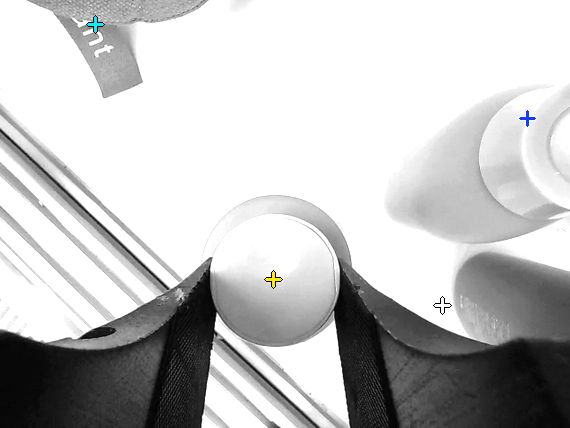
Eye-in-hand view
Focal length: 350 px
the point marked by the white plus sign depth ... 27cm
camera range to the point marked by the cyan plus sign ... 28cm
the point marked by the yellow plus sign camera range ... 13cm
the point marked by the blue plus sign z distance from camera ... 11cm
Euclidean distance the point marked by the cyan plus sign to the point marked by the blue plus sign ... 31cm
